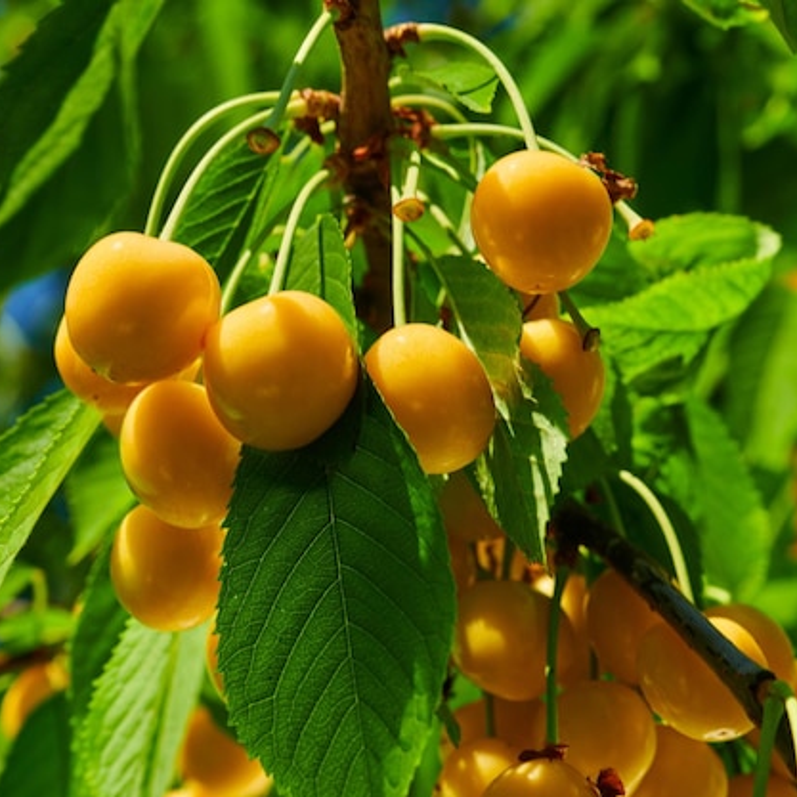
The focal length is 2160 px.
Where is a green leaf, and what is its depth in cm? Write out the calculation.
Position in the image: (727, 507)
Edge pixels: (698, 400), (748, 599)
Size in the image = sqrt((748 - 698)^2 + (599 - 400)^2) = 205 px
True size: about 4.0 cm
Depth = focal length * true size / size in the image = 2160 * 4.0 / 205 = 42.1 cm
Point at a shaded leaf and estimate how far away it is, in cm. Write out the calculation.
Position in the image: (526, 465)
Edge pixels: (515, 543), (534, 364)
Size in the image = sqrt((534 - 515)^2 + (543 - 364)^2) = 180 px
True size: about 2.5 cm
Depth = focal length * true size / size in the image = 2160 * 2.5 / 180 = 30.0 cm
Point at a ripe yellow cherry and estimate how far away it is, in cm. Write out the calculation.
Position in the image: (280, 369)
Edge pixels: (241, 440), (320, 299)
Size in the image = sqrt((320 - 241)^2 + (440 - 299)^2) = 162 px
True size: about 2.2 cm
Depth = focal length * true size / size in the image = 2160 * 2.2 / 162 = 29.3 cm
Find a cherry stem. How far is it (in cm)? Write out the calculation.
Position in the image: (553, 654)
Edge pixels: (549, 744), (559, 562)
Size in the image = sqrt((559 - 549)^2 + (744 - 562)^2) = 182 px
True size: about 2.6 cm
Depth = focal length * true size / size in the image = 2160 * 2.6 / 182 = 30.9 cm
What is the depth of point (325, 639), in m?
0.293
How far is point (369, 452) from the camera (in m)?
0.296
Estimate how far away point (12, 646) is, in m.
0.488
